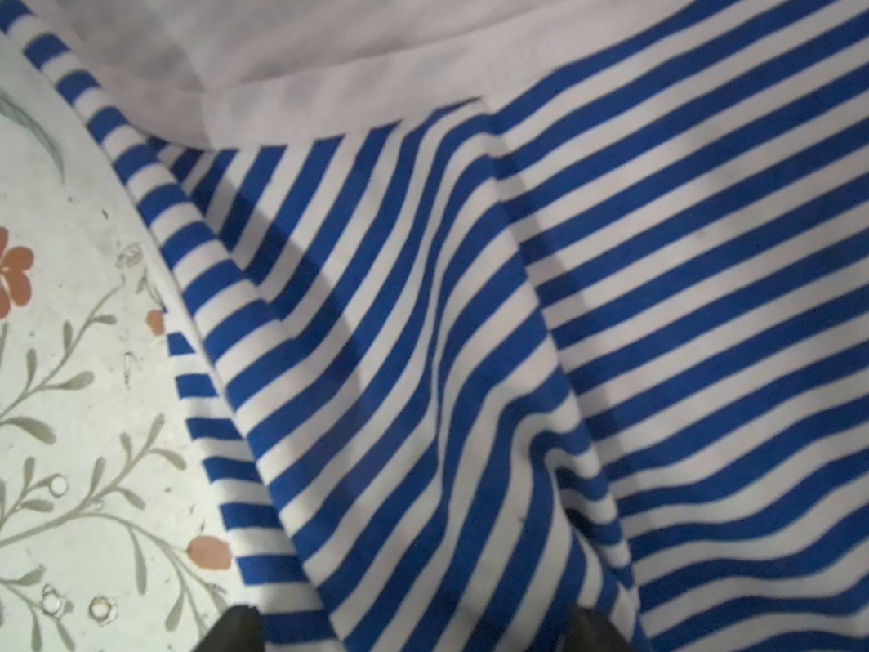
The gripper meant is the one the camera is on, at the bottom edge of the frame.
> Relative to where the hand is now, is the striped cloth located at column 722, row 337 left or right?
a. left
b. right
b
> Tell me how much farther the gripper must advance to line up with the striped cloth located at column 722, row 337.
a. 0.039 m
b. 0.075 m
a
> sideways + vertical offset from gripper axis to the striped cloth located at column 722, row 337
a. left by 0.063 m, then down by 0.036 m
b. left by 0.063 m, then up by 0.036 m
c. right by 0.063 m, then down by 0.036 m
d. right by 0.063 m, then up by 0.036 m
d
